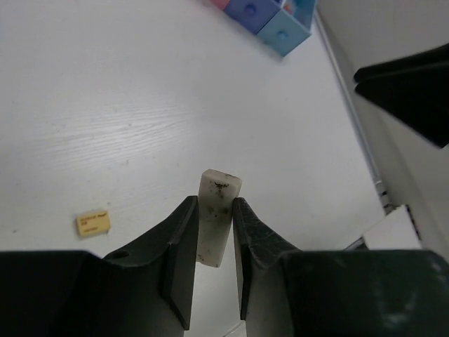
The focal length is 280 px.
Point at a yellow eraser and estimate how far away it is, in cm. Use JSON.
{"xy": [91, 224], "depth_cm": 30.3}
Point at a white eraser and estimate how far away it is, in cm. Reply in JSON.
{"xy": [219, 186], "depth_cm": 14.6}
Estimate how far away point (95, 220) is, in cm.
30.6
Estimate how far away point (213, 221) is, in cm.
15.4
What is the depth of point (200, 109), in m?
0.42
